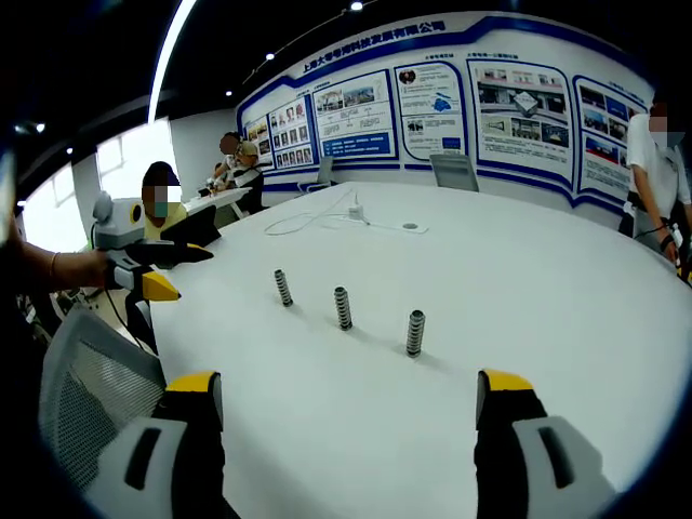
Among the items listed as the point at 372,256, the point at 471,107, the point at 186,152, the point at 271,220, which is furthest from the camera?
the point at 186,152

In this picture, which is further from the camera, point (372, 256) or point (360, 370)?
point (372, 256)

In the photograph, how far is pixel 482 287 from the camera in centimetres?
31.3

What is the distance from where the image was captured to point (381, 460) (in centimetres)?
13.4

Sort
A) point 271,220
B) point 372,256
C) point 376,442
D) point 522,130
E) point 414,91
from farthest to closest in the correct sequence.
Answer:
point 414,91 > point 522,130 > point 271,220 > point 372,256 > point 376,442

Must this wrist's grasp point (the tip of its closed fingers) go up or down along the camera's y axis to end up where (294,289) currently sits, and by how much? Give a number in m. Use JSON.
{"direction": "up", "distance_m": 0.026}

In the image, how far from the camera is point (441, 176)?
4.310ft

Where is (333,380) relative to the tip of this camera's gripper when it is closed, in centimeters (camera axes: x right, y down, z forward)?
(-2.1, 5.4, 8.9)

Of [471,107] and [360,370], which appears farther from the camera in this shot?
[471,107]

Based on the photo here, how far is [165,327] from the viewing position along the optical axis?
0.302 meters

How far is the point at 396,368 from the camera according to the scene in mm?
219

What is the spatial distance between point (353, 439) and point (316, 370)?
90mm

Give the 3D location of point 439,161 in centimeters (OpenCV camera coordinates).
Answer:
(58.9, -70.3, 130.5)

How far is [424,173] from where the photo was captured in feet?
6.923

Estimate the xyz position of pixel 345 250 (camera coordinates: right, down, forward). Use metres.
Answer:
(-0.010, -0.037, 0.481)

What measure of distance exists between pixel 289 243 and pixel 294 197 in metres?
3.385

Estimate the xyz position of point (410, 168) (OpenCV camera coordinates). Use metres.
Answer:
(0.633, -1.052, 2.178)

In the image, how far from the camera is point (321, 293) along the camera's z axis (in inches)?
13.91

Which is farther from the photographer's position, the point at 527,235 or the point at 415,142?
the point at 415,142

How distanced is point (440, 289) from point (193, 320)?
0.411 metres

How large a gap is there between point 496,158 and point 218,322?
2.225 m

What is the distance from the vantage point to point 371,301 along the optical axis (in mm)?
323

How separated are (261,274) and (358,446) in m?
0.367

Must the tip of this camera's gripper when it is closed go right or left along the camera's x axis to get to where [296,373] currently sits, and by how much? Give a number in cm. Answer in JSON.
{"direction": "left", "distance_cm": 6.2}

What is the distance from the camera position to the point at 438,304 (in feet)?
0.971

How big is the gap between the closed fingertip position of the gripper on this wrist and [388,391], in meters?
0.096

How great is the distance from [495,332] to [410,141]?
2.294 meters
